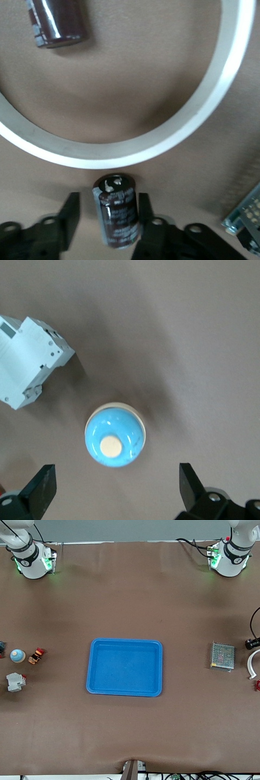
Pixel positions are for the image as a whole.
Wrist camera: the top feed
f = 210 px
Query: Looking at this picture, how long is the electrolytic capacitor at (116, 217)?
Result: Roughly 5.3cm.
Query: To grasp the electrolytic capacitor at (116, 217), what opening width is needed?
Result: Roughly 2.7cm.
Query: What distance separates the white curved strip at (108, 155) from the camera?
Result: It's about 13.6cm away.
Query: What's the distance from my viewpoint to the electrolytic capacitor at (116, 217)?
Result: Estimated at 14.0cm.
